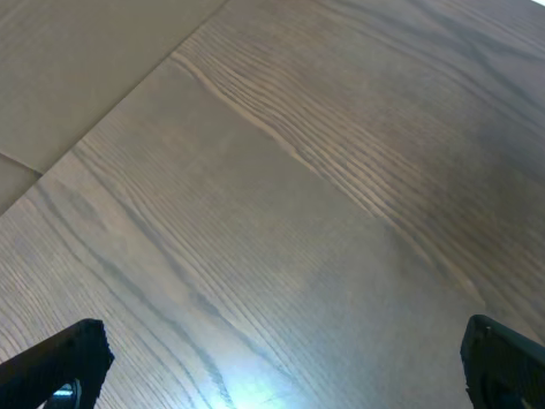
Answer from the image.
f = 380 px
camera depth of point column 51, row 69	45 centimetres.
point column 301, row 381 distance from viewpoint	37 centimetres.
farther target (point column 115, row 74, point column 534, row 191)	Point column 115, row 74.
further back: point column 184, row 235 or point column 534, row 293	Point column 184, row 235.
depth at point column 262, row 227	43 centimetres.
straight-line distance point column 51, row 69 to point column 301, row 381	45 centimetres.
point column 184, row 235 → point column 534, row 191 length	39 centimetres.
